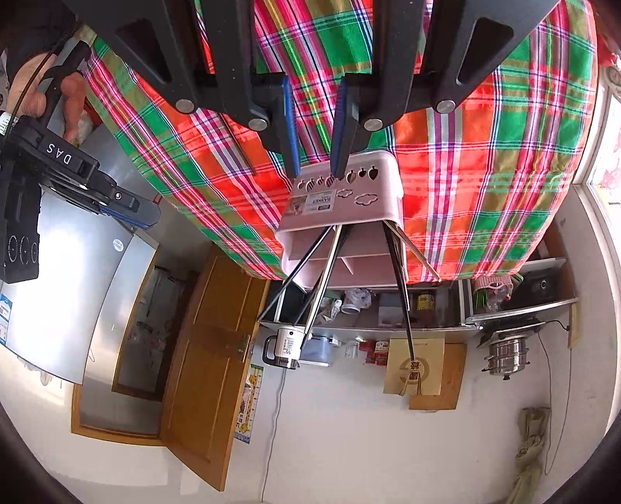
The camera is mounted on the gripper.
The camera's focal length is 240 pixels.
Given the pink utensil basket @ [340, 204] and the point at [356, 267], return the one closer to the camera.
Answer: the pink utensil basket @ [340, 204]
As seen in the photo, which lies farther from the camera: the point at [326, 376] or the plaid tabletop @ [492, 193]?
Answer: the point at [326, 376]
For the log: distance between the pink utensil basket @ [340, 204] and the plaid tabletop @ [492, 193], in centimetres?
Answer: 24.3 cm
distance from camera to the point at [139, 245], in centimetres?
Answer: 233.8 cm
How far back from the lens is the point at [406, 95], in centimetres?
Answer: 6.2 cm
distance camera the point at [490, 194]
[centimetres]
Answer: 28.6 cm
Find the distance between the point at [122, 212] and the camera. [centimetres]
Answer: 13.6 cm
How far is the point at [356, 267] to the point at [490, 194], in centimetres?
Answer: 23.7 cm
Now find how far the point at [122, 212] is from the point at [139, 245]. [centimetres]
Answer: 295.4 cm
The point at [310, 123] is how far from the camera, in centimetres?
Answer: 26.8 cm
